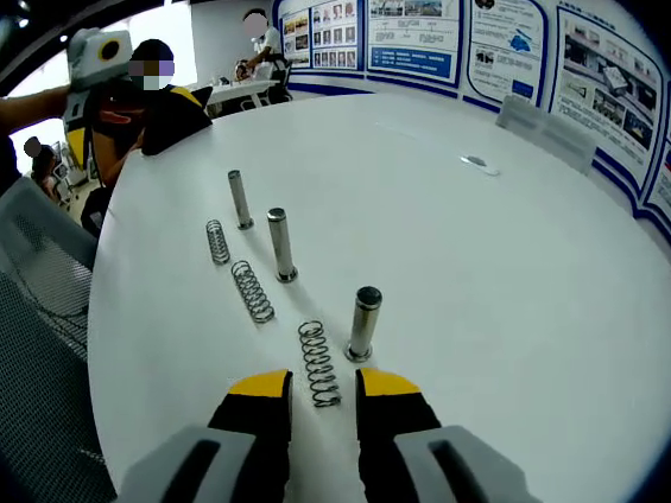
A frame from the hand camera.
**What's the depth of the spot at pixel (x=316, y=108) in this frame, in meters? Format: JSON**
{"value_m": 0.661}

**Between the spot at pixel (x=399, y=364) and the spot at pixel (x=329, y=56), which is at greater depth? Format: JSON**
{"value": "spot at pixel (x=329, y=56)"}

**am i right that the spot at pixel (x=270, y=83) is further from camera than the spot at pixel (x=385, y=389)
Format: JSON**
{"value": true}

